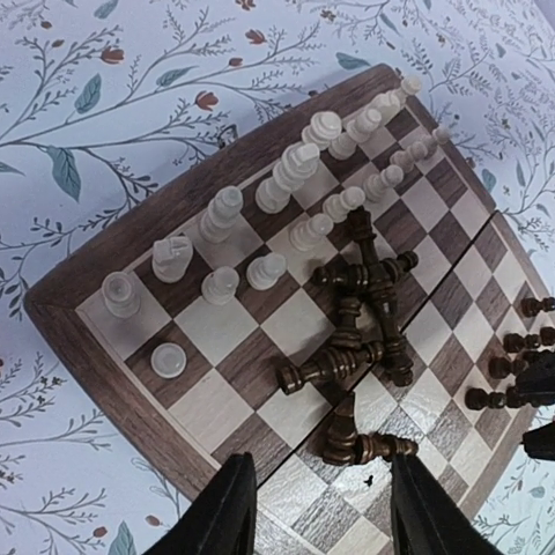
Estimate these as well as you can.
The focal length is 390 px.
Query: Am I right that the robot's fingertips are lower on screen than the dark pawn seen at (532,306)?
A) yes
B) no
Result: A)
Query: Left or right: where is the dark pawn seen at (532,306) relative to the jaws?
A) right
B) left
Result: A)
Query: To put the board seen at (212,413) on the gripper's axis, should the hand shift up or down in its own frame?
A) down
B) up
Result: A)
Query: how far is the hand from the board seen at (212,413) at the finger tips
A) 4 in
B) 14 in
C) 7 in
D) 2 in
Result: A)
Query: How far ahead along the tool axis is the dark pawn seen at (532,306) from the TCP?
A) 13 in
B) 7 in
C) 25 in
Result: B)
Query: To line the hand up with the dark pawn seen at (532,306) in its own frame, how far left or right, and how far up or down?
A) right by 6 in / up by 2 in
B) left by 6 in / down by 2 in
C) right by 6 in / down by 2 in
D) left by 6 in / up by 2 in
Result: C)
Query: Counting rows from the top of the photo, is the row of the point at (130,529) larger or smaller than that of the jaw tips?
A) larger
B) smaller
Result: A)
